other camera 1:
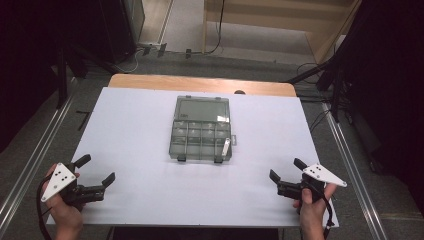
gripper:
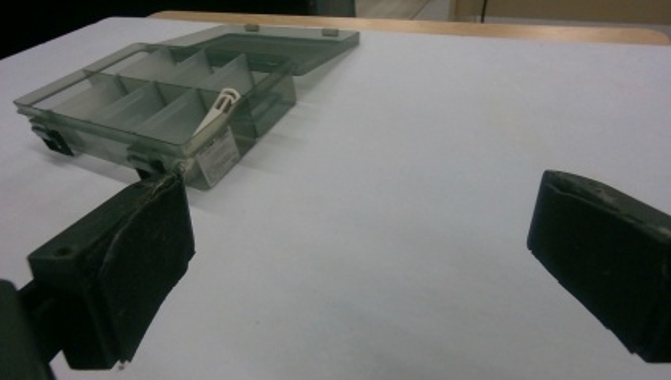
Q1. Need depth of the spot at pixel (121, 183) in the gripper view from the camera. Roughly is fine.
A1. 0.25 m

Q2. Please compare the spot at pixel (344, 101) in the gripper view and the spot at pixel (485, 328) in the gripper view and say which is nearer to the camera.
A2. the spot at pixel (485, 328) in the gripper view

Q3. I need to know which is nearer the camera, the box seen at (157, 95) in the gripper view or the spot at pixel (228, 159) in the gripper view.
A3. the spot at pixel (228, 159) in the gripper view

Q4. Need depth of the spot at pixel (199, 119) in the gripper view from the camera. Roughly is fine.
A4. 0.27 m

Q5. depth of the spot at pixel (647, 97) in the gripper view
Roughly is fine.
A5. 0.25 m

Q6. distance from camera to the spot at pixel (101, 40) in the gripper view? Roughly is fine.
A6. 0.52 m

